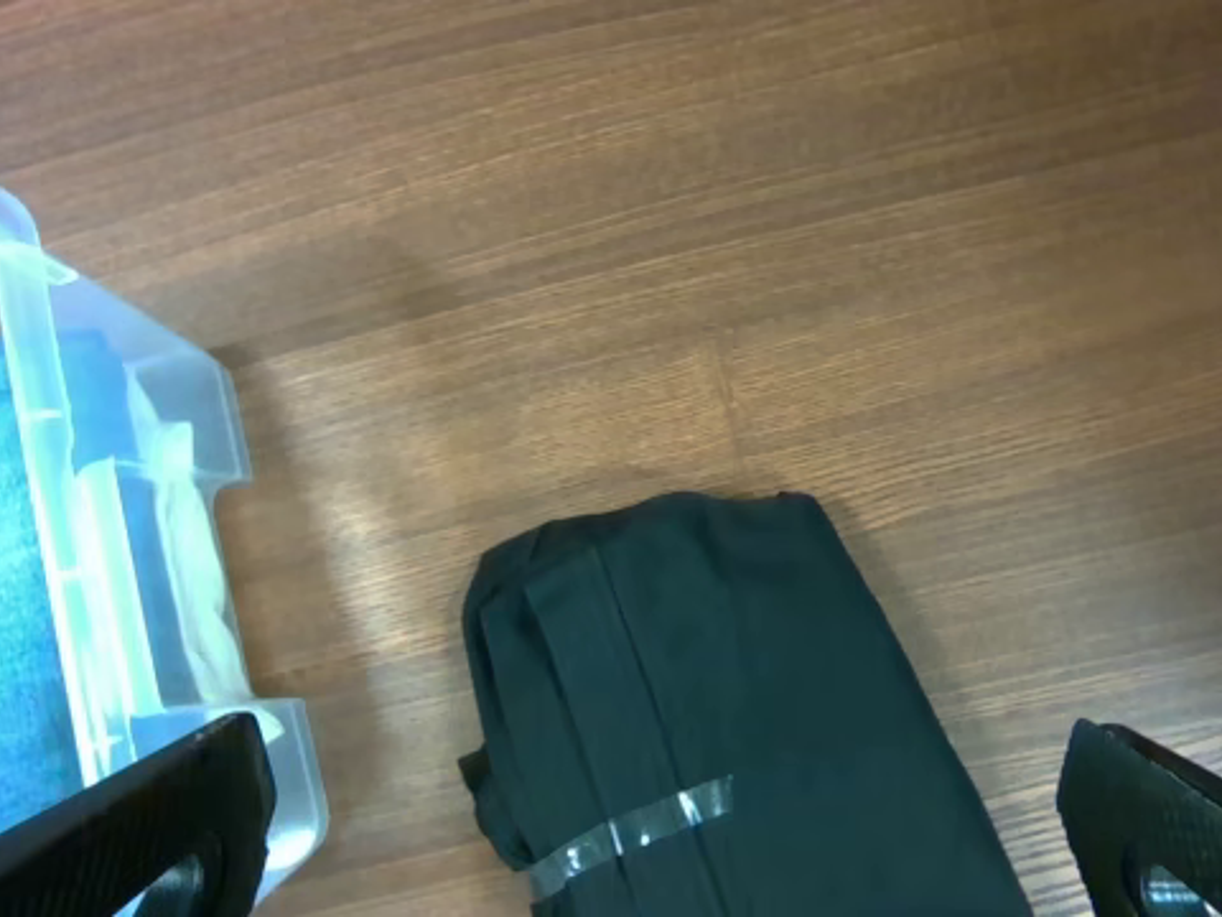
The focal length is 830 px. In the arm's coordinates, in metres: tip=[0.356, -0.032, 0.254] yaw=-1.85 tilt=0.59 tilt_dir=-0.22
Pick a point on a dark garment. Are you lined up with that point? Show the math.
Dark garment: pixel (683, 650)
Going straight down, the gripper lands at: (708, 641)
Error right in the image ≈ -0.009 m
Error up in the image ≈ -0.004 m
Image right, in the arm's axes = (cos(yaw), sin(yaw)) = (cos(-1.85), sin(-1.85)) = (-0.276, -0.961)
Image up, in the arm's axes = (-sin(yaw), cos(yaw)) = (0.961, -0.276)
Move = error right × image right + error up × image up = -0.009 × (-0.276, -0.961) + (-0.004) × (0.961, -0.276) = (-0.001, 0.010) m
Target = tip + move = (0.356, -0.032) + (-0.001, 0.010) = (0.355, -0.022) m
Distance to move = √((-0.001)² + 0.010²) = 0.010 m
Lined up (within 0.02 m)? 0.010 < 0.02, so yes
